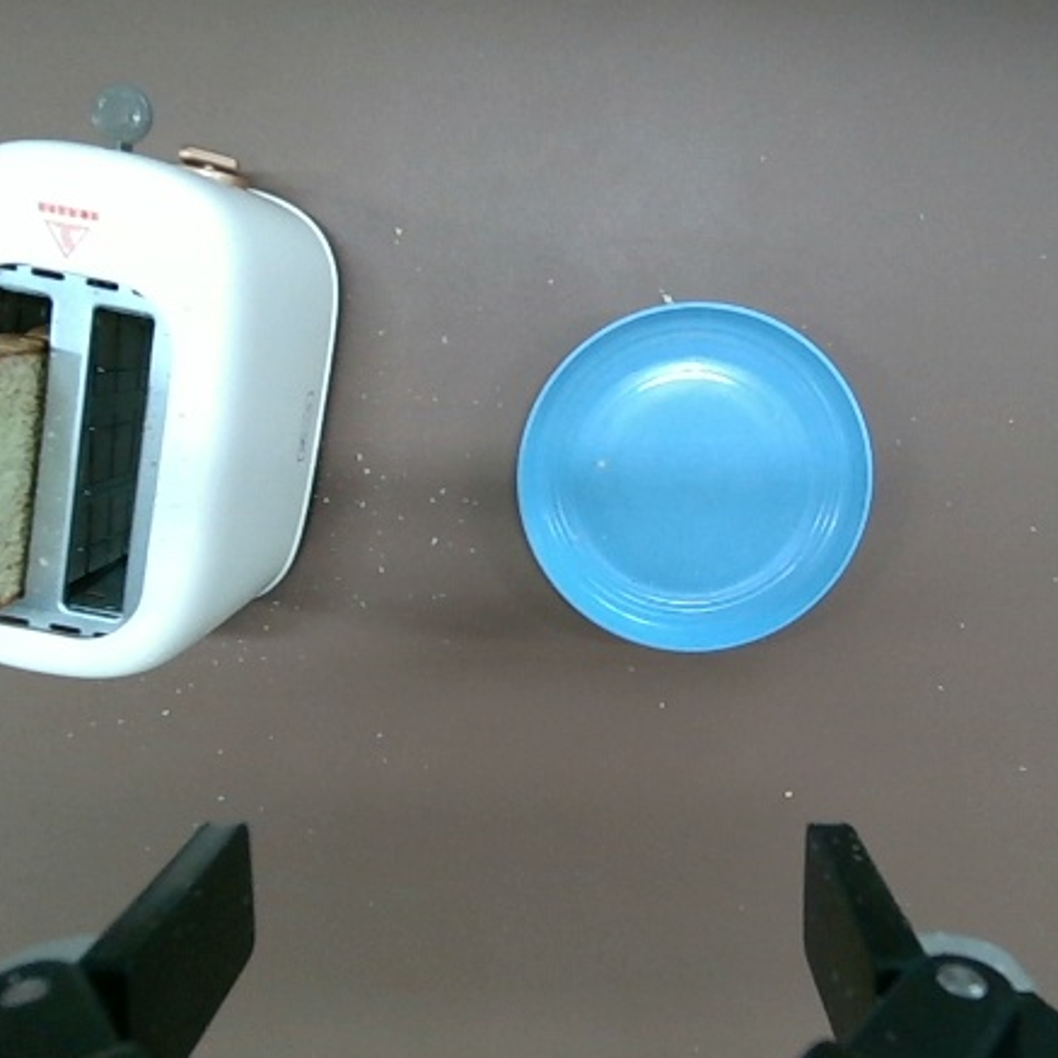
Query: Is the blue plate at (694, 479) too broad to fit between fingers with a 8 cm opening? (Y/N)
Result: Y.
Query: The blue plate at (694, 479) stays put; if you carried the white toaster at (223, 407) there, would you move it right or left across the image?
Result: right
